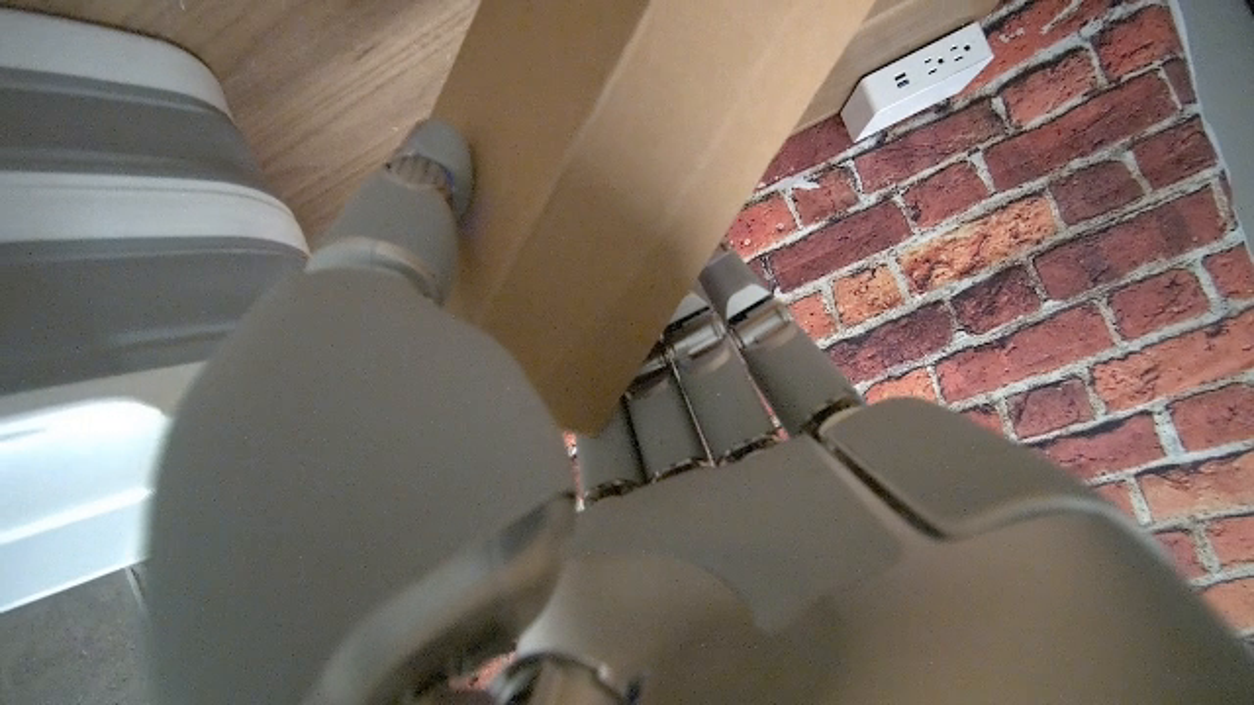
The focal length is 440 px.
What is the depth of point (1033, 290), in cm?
54.4
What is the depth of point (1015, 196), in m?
0.551
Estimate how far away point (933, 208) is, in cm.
57.3
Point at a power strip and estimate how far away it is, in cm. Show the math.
Position in the image: (933, 71)
Edge pixels: (903, 57), (928, 106)
Apparent size = sqrt((928 - 903)^2 + (106 - 57)^2) = 55 px
True size: about 6.4 cm
Distance = focal length * true size / apparent size = 440 * 6.4 / 55 = 51.2 cm
